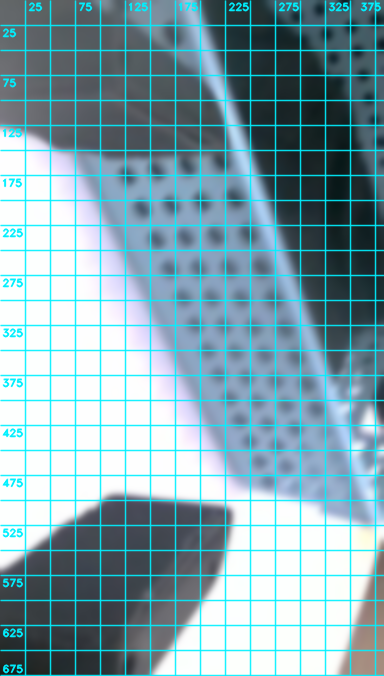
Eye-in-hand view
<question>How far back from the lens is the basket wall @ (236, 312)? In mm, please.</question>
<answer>255 mm</answer>
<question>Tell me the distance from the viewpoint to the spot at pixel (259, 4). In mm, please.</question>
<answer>342 mm</answer>
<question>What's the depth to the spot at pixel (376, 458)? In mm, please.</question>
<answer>331 mm</answer>
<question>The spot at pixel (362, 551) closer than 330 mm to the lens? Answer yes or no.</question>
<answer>no</answer>
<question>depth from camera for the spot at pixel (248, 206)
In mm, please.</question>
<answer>214 mm</answer>
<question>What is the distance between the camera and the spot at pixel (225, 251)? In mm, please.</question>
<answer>235 mm</answer>
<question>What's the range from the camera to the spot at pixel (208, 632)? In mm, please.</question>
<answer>331 mm</answer>
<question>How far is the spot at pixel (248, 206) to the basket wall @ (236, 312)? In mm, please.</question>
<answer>55 mm</answer>
